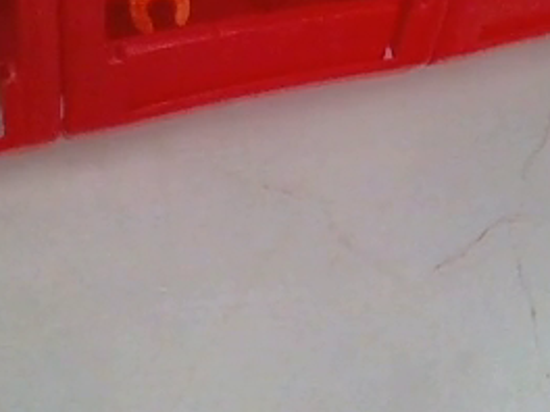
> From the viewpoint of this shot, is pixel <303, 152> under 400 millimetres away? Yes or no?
Yes.
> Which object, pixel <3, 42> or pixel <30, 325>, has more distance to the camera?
Pixel <30, 325>.
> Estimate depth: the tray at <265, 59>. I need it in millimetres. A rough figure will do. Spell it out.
Two hundred twenty-seven millimetres.
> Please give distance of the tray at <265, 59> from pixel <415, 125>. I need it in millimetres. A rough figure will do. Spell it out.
Eighty-seven millimetres.
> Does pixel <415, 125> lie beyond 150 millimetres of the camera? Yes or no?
Yes.
